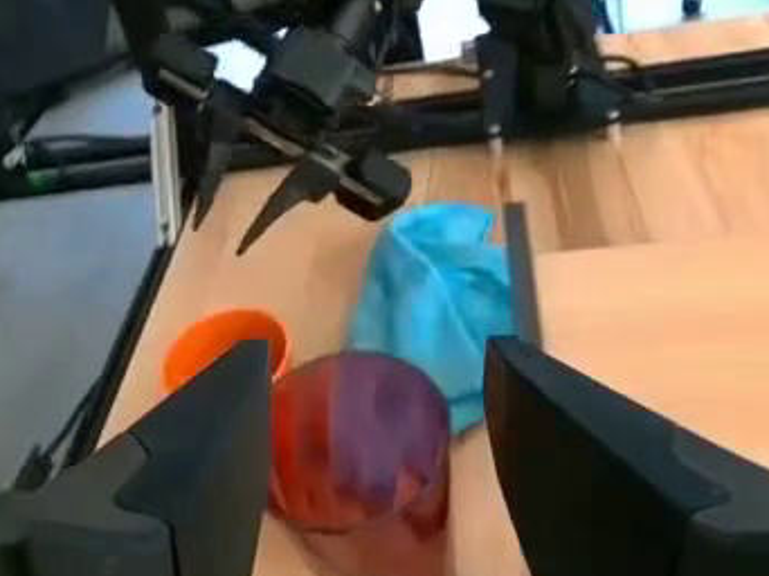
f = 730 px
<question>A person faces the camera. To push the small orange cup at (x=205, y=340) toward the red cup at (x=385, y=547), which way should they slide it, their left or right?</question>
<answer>left</answer>
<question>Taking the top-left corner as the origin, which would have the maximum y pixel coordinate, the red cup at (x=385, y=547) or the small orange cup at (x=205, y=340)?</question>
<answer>the red cup</answer>
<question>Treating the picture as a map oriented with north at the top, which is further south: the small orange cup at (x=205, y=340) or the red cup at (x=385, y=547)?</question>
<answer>the red cup</answer>
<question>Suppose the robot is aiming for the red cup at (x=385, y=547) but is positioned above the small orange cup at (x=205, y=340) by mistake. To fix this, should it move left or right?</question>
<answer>right</answer>
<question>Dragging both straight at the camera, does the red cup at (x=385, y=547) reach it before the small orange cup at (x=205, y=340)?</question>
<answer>yes</answer>
